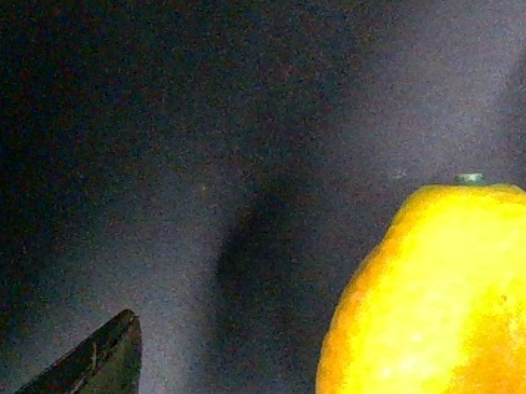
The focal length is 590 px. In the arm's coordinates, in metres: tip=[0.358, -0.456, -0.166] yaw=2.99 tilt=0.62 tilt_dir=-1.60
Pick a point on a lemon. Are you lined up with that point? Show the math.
Lemon: pixel (497, 377)
Spot straight below the gripper: (380, 336)
Gap right in the image ≈ 0.015 m
Gap up in the image ≈ -0.001 m
Image right, in the arm's axes = (cos(yaw), sin(yaw)) = (cos(2.99), sin(2.99)) = (-0.989, 0.151)
Image up, in the arm's axes = (-sin(yaw), cos(yaw)) = (-0.151, -0.989)
Move = gap right × image right + gap up × image up = 0.015 × (-0.989, 0.151) + (-0.001) × (-0.151, -0.989) = (-0.015, 0.003) m
New position = tip + move = (0.358, -0.456) + (-0.015, 0.003) = (0.343, -0.453) m
Length of the move = √((-0.015)² + 0.003²) = 0.015 m
Lined up (within 0.02 m)? 0.015 < 0.02, so yes
